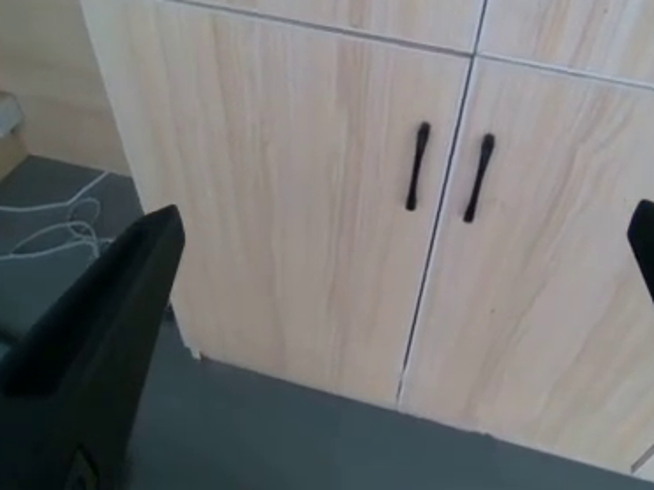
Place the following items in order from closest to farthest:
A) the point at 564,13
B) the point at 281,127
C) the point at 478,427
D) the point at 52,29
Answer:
the point at 564,13 < the point at 281,127 < the point at 478,427 < the point at 52,29

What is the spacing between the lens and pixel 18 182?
1644mm

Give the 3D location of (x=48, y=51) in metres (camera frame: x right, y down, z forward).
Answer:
(-0.654, -0.457, 1.417)

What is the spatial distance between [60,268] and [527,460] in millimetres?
1147

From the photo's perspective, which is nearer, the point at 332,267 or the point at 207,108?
the point at 207,108

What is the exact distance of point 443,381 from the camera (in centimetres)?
100.3

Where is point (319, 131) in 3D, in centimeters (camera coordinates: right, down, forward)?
(-0.7, -13.3, 68.1)

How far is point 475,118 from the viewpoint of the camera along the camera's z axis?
604 millimetres

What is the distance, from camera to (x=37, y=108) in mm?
1575

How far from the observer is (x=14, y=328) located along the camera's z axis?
1353mm

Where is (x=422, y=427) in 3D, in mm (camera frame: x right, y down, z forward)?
(191, 362, 1140)

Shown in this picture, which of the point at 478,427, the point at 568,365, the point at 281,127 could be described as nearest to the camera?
the point at 281,127

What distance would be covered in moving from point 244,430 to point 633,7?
987 mm

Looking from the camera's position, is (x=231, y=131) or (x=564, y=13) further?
(x=231, y=131)

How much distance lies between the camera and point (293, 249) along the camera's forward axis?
2.823 ft

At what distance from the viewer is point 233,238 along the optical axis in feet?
2.909

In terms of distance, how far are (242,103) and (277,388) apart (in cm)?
69.5

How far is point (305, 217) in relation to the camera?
2.621ft

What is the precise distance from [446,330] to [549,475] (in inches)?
16.55

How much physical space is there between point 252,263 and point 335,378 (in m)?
0.326

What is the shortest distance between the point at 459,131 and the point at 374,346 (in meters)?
0.474

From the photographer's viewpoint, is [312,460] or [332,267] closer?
[332,267]

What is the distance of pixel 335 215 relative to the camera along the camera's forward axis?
0.781 meters
